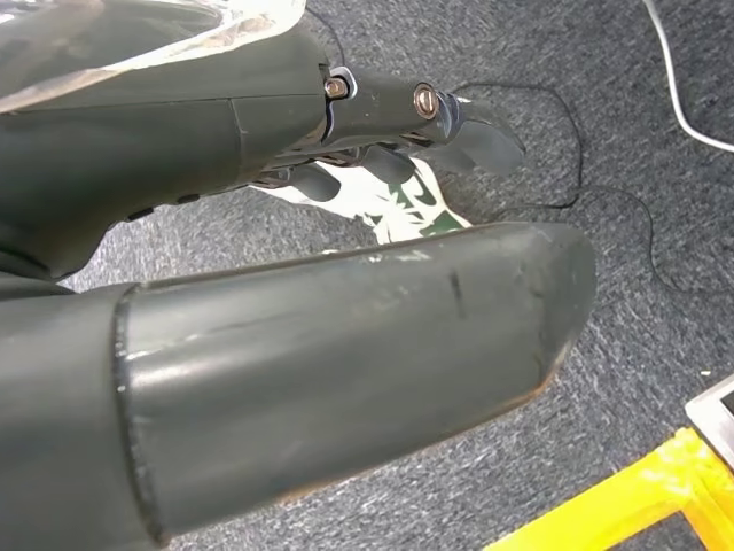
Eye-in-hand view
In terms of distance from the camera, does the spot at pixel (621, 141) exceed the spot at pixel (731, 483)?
Yes.
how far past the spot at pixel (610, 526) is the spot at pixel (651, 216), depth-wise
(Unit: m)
0.089 meters.
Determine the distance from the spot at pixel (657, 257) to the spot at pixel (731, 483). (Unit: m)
0.266 meters.
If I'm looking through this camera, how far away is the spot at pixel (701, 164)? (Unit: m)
0.617 meters.
